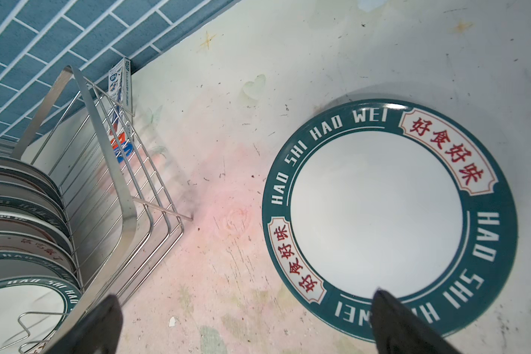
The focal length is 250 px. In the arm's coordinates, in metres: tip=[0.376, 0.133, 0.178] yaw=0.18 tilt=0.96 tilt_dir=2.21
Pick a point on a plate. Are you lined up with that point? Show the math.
Plate: pixel (388, 204)
Where the gripper would land if lowered vertically: (337, 281)
Offset right in the image ~ 0.048 m
Offset up in the image ~ 0.058 m
Image right, in the arm's axes = (cos(yaw), sin(yaw)) = (cos(0.18), sin(0.18)) = (0.984, 0.179)
Image up, in the arm's axes = (-sin(yaw), cos(yaw)) = (-0.179, 0.984)
Move = offset right * image right + offset up * image up = 0.048 * (0.984, 0.179) + 0.058 * (-0.179, 0.984) = (0.037, 0.066) m
Goal = tip + move = (0.376, 0.133) + (0.037, 0.066) = (0.413, 0.199) m
Length of the move = sqrt(0.037**2 + 0.066**2) = 0.076 m
Lined up (within 0.02 m)? 0.076 >= 0.02, so no
